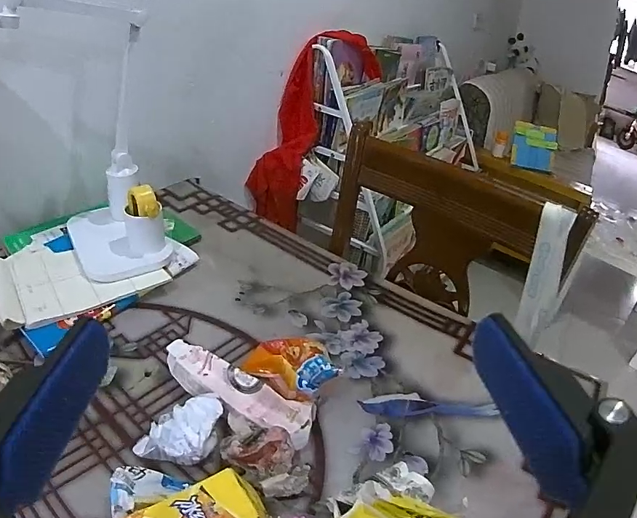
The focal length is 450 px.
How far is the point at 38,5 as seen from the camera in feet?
1.413

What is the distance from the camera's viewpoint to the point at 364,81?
125.6cm

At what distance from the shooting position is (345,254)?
31.94 inches

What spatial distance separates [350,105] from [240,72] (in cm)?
32.1

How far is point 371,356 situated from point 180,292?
289 millimetres

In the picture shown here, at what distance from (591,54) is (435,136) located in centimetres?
235.1

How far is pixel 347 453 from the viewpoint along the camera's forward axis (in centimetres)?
45.7

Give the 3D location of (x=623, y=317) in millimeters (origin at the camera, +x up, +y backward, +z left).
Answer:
(-360, -1906, -1562)

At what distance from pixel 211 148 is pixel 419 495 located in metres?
0.849

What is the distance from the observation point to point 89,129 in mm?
708

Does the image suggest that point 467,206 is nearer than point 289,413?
No

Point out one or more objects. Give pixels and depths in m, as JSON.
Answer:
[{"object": "white desk lamp", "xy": [122, 172], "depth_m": 0.646}]

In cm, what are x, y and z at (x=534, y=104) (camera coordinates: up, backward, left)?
(106.4, -284.9, -159.5)

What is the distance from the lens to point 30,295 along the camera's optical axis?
52.7cm

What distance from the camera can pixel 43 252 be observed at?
0.616m

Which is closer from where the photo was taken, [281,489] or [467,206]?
[281,489]

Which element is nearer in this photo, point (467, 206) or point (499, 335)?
point (499, 335)

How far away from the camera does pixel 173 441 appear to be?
394 mm
